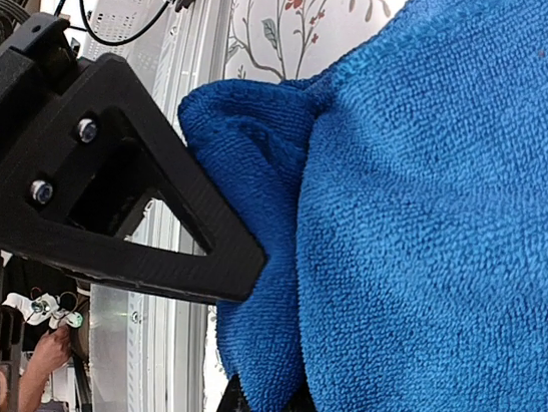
Estimate how far from the lens the blue towel located at 422,226 is. Answer: Approx. 0.062m.
Tell me how far into the scene the spot at pixel 96,260 sits, measured from the camera. Answer: Approx. 0.077m.
Which has the larger depth value, the spot at pixel 194,44 or the spot at pixel 402,198? Answer: The spot at pixel 194,44.
Estimate how far from the lens the spot at pixel 116,267 is. Answer: Approx. 0.079m.
What's nearer the camera in this picture, the spot at pixel 18,174 or the spot at pixel 277,101? Answer: The spot at pixel 18,174.
Need depth of the spot at pixel 343,384 from the camera. Answer: Approx. 0.065m.
dist the blue towel located at 422,226 to the spot at pixel 18,174? Answer: Approx. 0.094m.
